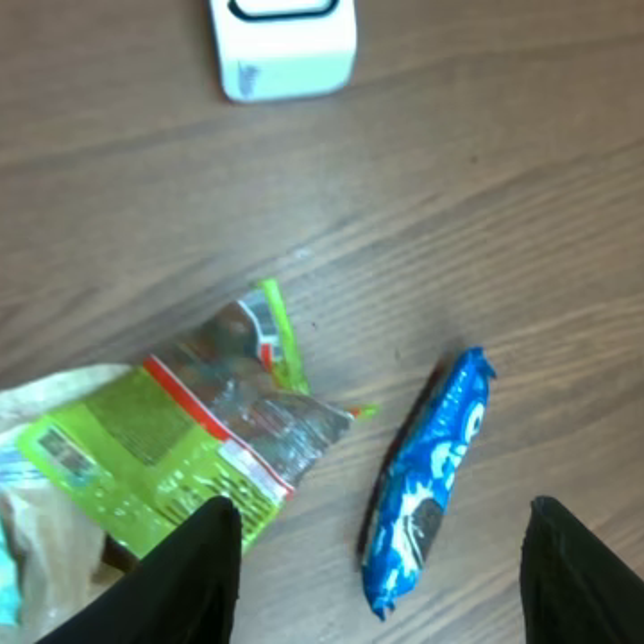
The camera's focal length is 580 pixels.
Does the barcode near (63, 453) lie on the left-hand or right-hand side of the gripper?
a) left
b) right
a

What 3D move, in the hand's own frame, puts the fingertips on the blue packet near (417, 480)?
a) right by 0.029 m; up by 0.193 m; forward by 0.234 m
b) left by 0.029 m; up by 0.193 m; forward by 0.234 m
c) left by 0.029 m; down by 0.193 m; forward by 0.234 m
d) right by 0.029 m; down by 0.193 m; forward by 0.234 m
d

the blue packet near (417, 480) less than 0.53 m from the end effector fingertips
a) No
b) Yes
b

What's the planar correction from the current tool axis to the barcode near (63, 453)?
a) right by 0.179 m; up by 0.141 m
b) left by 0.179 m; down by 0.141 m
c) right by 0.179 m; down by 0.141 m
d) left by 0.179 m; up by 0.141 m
b

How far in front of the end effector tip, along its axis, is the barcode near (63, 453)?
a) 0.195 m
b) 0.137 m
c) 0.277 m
a

